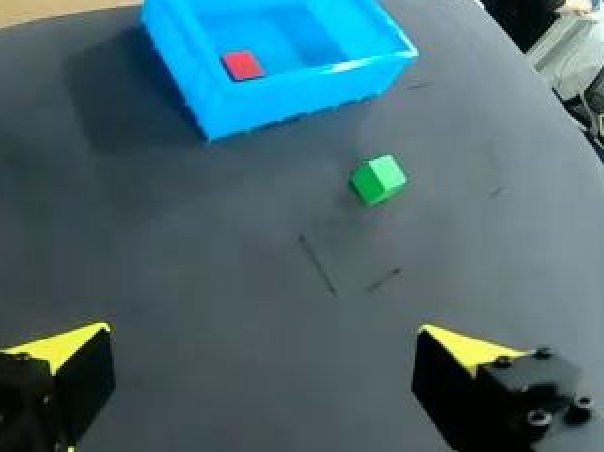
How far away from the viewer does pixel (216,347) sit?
26.3 cm

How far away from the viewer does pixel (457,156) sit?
45.3 cm

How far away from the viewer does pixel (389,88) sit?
45.3 cm

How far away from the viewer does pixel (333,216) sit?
34.4 cm

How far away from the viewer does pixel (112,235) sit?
26.4 cm

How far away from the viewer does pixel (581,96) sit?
137.1 cm

